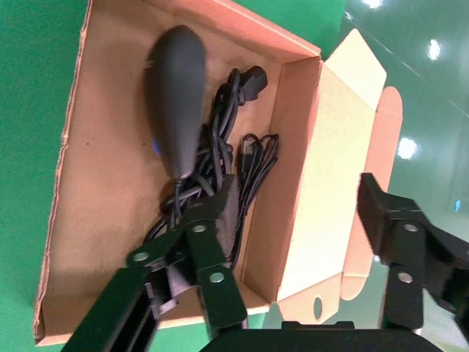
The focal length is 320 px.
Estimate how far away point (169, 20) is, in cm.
25.0
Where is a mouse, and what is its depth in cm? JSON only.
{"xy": [178, 96], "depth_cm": 22.6}
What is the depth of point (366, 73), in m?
0.376
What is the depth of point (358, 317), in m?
0.481
